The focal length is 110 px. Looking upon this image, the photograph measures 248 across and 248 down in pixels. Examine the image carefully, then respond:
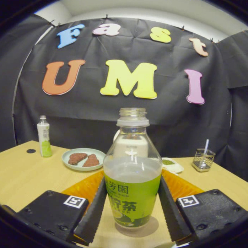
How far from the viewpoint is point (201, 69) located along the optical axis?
2.053ft

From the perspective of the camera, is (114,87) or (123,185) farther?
(114,87)

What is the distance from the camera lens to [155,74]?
0.644 m

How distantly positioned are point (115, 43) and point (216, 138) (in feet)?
3.687

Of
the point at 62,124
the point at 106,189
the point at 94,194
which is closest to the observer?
the point at 94,194

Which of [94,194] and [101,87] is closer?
[94,194]

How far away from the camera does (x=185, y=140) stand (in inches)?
26.25

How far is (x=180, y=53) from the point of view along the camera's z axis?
629 millimetres

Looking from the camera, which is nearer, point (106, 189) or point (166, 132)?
point (106, 189)

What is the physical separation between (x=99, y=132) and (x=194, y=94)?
2.194ft

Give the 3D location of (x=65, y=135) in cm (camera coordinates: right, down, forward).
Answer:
(-35.4, 8.0, 62.0)

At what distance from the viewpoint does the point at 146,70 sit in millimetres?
640

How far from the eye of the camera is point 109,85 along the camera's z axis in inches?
24.93

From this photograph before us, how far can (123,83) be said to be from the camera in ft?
2.092

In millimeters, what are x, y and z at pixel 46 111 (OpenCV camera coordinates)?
(-487, -92, 599)

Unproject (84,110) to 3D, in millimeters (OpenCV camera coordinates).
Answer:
(-226, -89, 622)

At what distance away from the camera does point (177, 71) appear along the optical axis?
642 mm

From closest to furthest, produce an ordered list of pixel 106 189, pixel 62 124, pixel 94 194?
pixel 94 194 → pixel 106 189 → pixel 62 124

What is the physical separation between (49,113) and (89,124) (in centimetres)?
28.4

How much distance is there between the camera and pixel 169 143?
0.664m

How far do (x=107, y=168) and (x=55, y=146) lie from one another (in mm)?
645

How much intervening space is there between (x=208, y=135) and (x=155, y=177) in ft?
2.687

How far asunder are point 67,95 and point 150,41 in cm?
74.8
